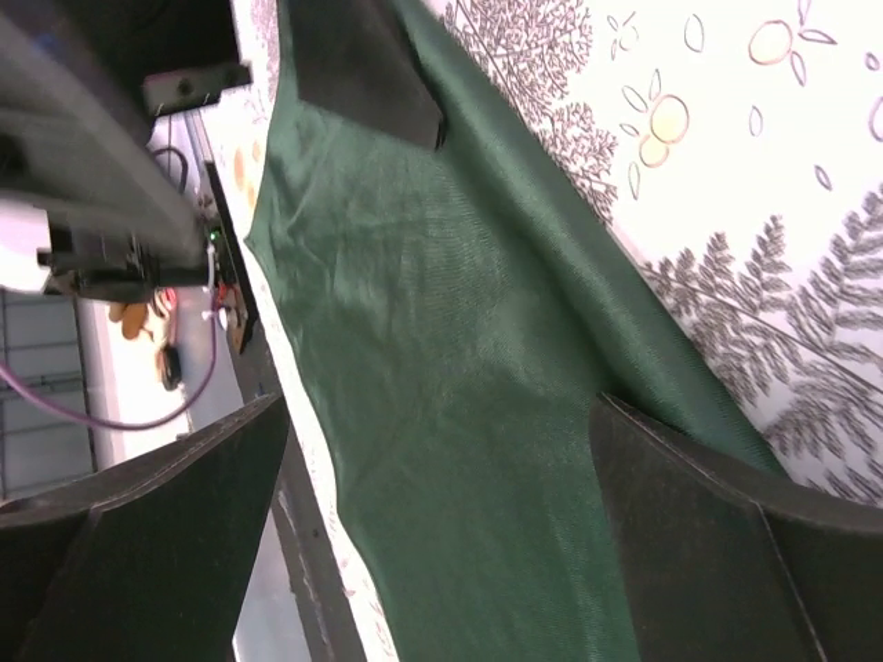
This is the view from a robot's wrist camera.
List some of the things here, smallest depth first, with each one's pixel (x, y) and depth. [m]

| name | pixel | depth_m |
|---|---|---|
| white patterned tablecloth | [733, 152] | 0.114 |
| dark green cloth | [454, 317] | 0.207 |

